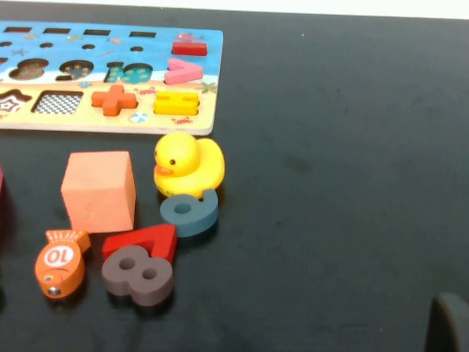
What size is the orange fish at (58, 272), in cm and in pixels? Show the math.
True size ≈ 3.8 cm
Edge pixels: (54, 297), (67, 230)
Size in pixels = √((67 - 54)² + (297 - 230)²) = 68 px
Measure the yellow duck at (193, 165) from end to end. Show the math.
True size ≈ 4.3 cm
Edge pixels: (156, 165), (224, 165)
Size in pixels = 224 - 156 = 68 px
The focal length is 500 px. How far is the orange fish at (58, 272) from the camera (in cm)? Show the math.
Depth = focal length × true size / size in pixels = 500 × 3.8 / 68 = 27.9 cm
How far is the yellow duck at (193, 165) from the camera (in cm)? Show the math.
Depth = focal length × true size / size in pixels = 500 × 4.3 / 68 = 31.6 cm
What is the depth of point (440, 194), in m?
0.329
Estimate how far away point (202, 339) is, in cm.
24.5
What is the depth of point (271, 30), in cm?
48.7
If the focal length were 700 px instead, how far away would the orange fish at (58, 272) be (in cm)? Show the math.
Depth = focal length × true size / size in pixels = 700 × 3.8 / 68 = 39.1 cm
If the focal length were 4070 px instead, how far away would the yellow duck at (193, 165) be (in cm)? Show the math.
Depth = focal length × true size / size in pixels = 4070 × 4.3 / 68 = 257.4 cm
